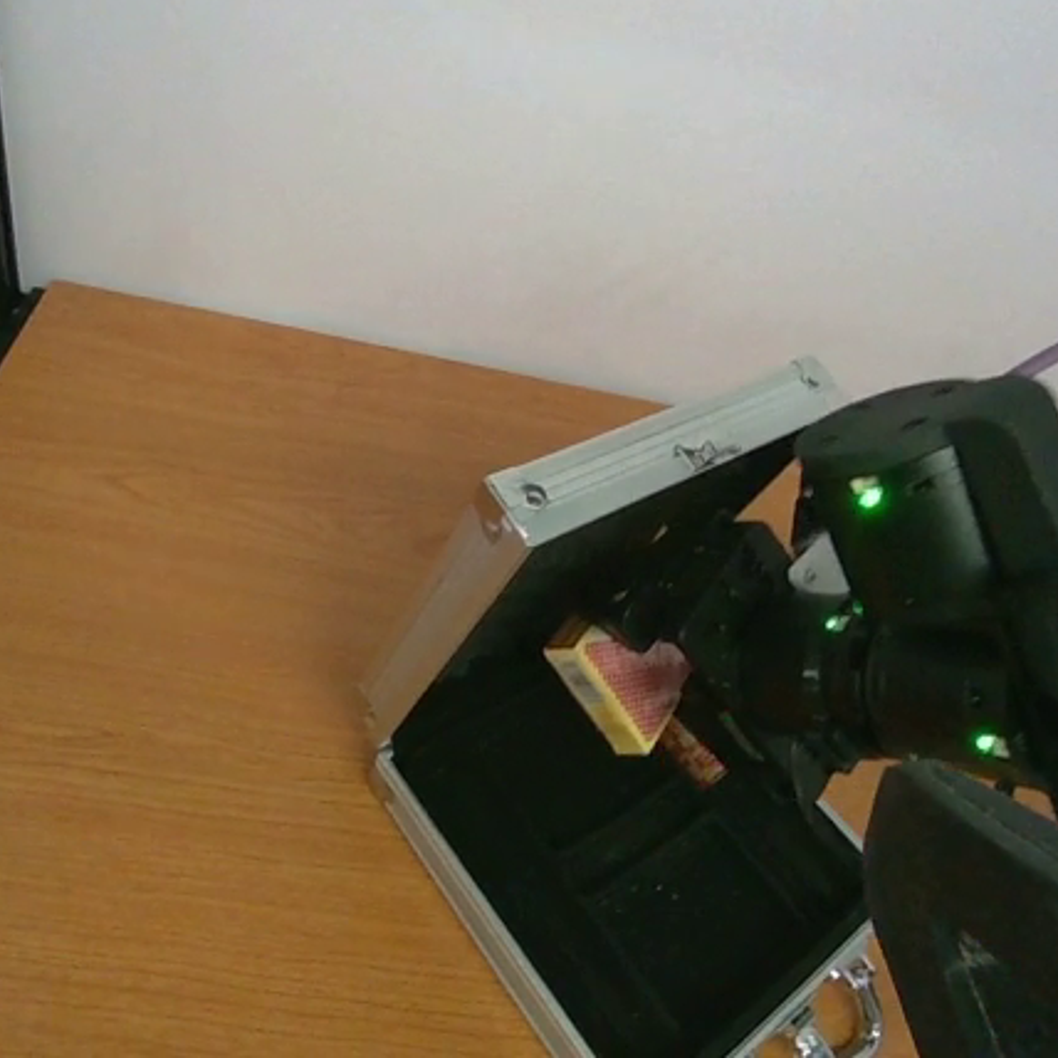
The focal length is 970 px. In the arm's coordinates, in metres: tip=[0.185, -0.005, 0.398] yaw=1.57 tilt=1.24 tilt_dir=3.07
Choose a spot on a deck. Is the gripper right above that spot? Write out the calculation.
Deck: at (619, 683)
Spot straight below the gripper: below the image
Gap right in the image ≈ 0.145 m
Gap up in the image ≈ 0.204 m
Image right, in the arm's axes = (cos(yaw), sin(yaw)) = (cos(1.57), sin(1.57)) = (0.001, 1.000)
Image up, in the arm's axes = (-sin(yaw), cos(yaw)) = (-1.000, 0.001)
Move = gap right × image right + gap up × image up = 0.145 × (0.001, 1.000) + 0.204 × (-1.000, 0.001) = (-0.204, 0.145) m
New position = tip + move = (0.185, -0.005) + (-0.204, 0.145) = (-0.019, 0.140) m
Length of the move = √((-0.204)² + 0.145²) = 0.250 m
Lined up (within 0.02 m)? 0.250 ≥ 0.02, so no
